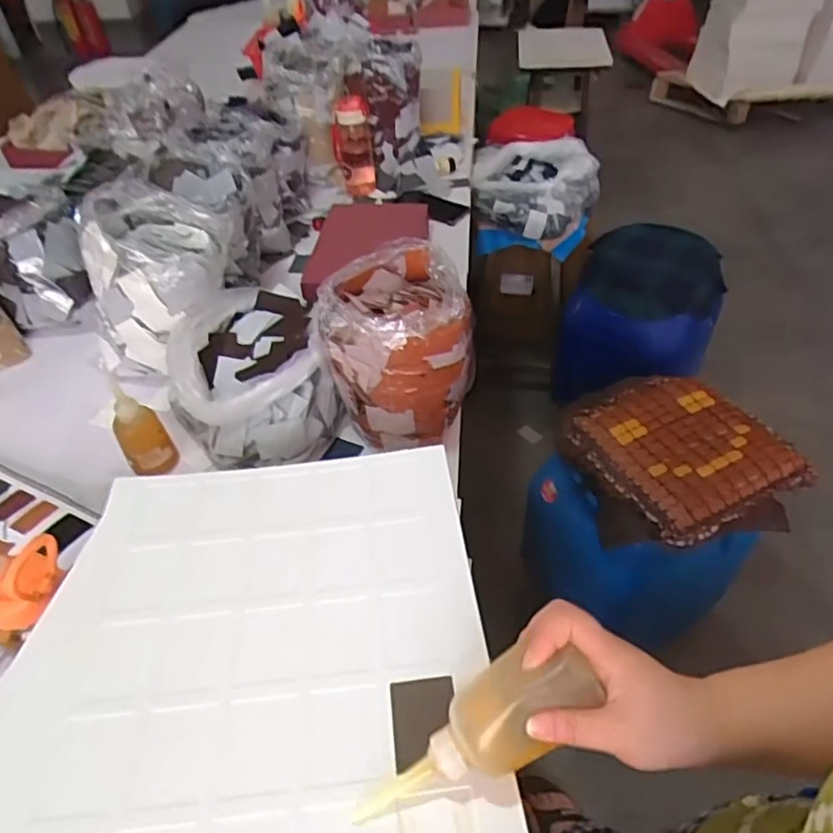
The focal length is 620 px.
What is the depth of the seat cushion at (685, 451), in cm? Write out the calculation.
Opposite edges: (568, 460), (808, 462)
Physical size ≈ 40.5 cm
Size in the image = √((808 - 568)² + (462 - 460)²) = 240 px
Distance = focal length × physical size / size in the image = 620 × 40.5 / 240 = 104.6 cm
